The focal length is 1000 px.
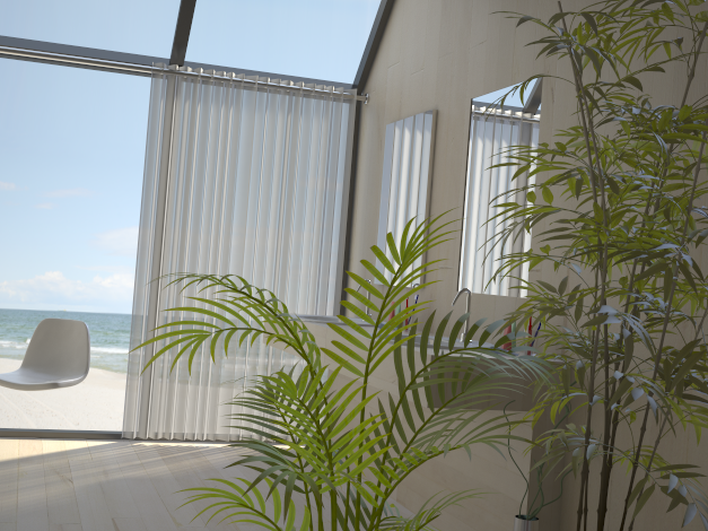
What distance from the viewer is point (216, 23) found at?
1572cm

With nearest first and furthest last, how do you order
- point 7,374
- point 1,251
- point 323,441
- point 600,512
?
point 323,441
point 600,512
point 7,374
point 1,251

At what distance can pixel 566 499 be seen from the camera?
11.4ft

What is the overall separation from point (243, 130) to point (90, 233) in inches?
406

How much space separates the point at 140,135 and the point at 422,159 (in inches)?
447

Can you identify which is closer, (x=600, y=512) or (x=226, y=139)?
(x=600, y=512)

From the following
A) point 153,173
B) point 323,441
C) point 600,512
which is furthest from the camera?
point 153,173

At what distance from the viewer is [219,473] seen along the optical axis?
16.0ft

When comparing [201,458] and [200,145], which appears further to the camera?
[200,145]

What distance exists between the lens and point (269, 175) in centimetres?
569

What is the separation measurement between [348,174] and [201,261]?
39.0 inches

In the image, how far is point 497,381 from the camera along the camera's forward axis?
3410mm

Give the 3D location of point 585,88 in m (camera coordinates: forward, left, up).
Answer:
(2.24, -0.52, 0.40)

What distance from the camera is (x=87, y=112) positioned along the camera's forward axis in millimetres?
15375

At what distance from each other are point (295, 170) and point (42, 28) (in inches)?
429

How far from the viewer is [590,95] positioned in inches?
86.7

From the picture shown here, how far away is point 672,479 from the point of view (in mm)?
2126

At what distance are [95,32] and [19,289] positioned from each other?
163 inches

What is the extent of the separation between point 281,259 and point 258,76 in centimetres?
105

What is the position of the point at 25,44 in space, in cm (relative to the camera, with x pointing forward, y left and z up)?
(538, 178, 120)

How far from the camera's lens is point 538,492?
3196 millimetres

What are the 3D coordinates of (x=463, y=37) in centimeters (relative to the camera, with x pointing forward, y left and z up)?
(460, -50, 105)

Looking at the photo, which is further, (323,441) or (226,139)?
(226,139)
